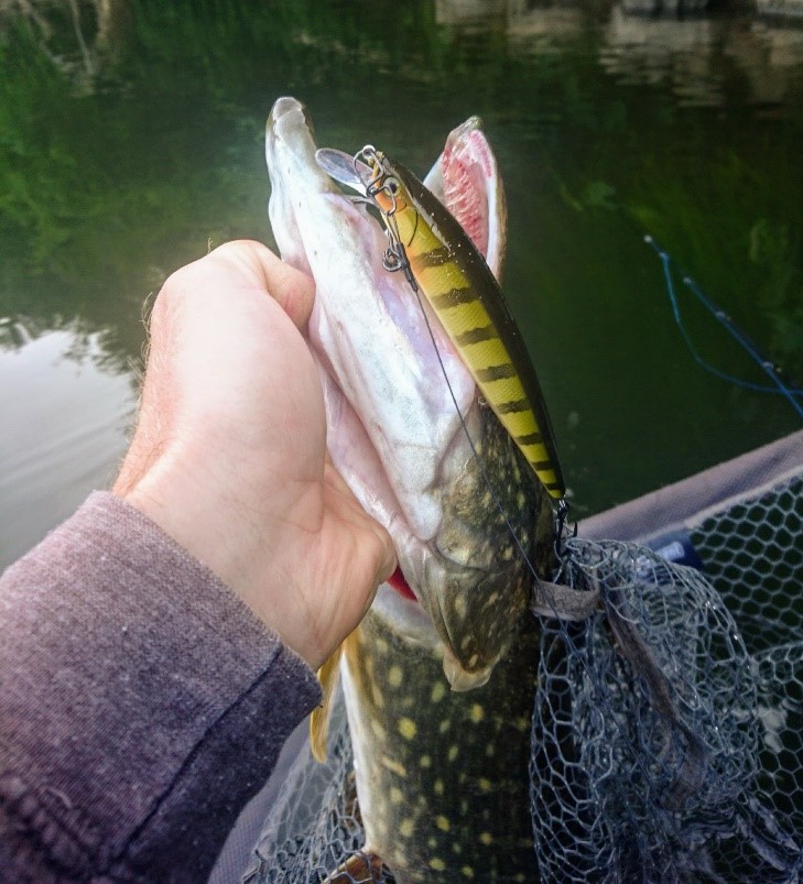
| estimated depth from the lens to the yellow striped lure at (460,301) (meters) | 0.304 |
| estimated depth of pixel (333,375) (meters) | 0.334 |
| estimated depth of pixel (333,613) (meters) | 0.305 |
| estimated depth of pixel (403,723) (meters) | 0.391 |
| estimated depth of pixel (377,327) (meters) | 0.314 |
